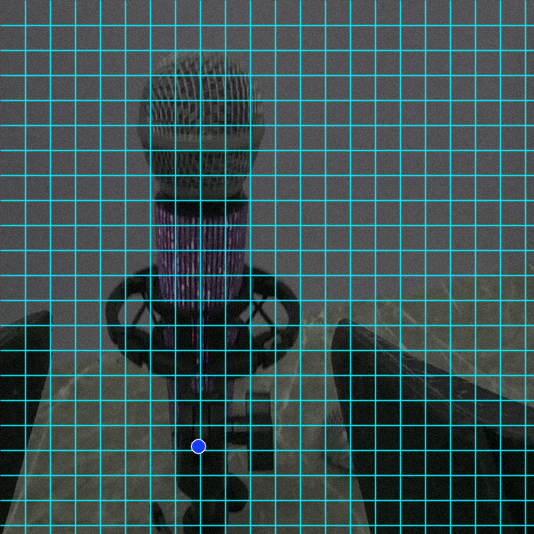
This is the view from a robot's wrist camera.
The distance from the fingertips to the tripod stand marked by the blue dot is 5.0 centimeters.
